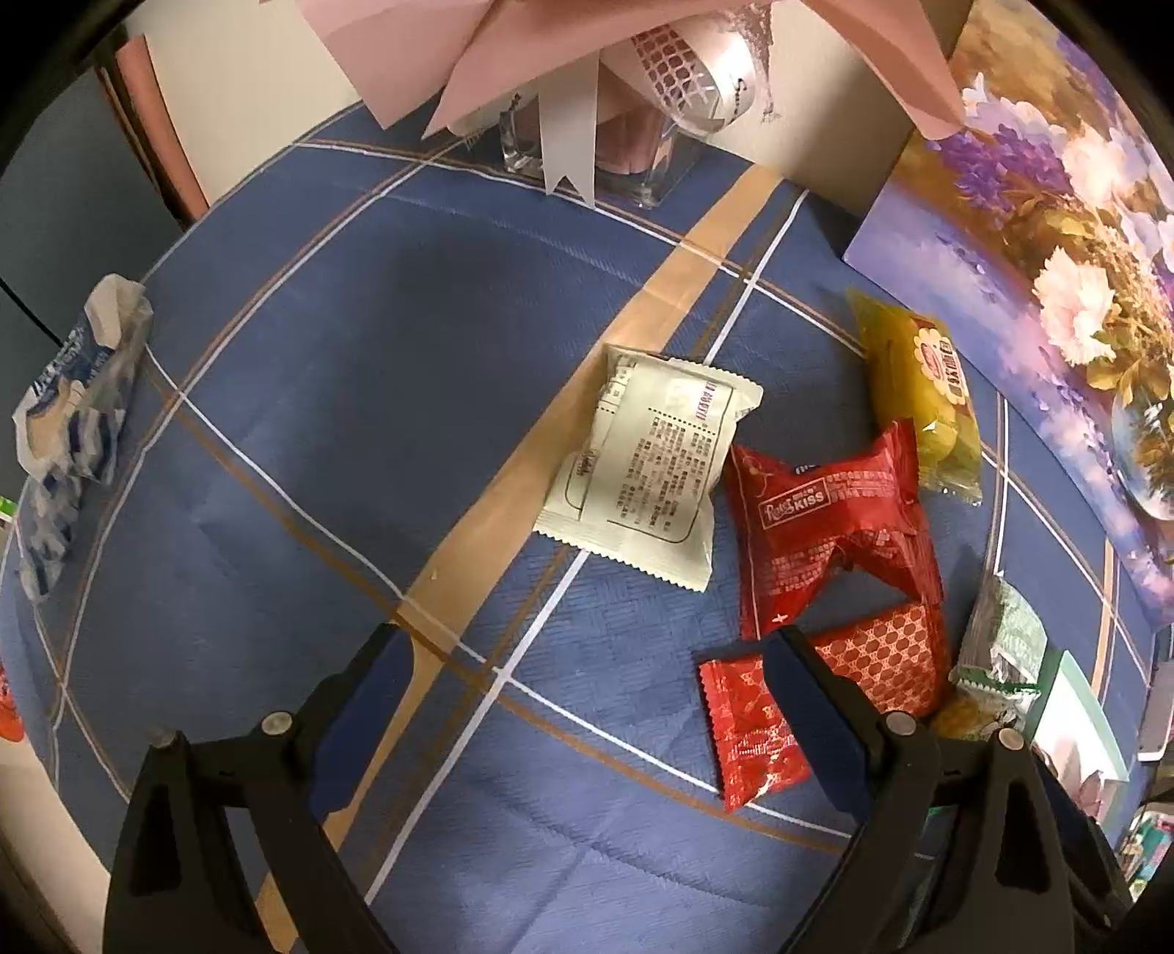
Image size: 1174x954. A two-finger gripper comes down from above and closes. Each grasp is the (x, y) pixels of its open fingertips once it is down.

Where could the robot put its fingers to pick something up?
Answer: [[559, 436], [770, 425]]

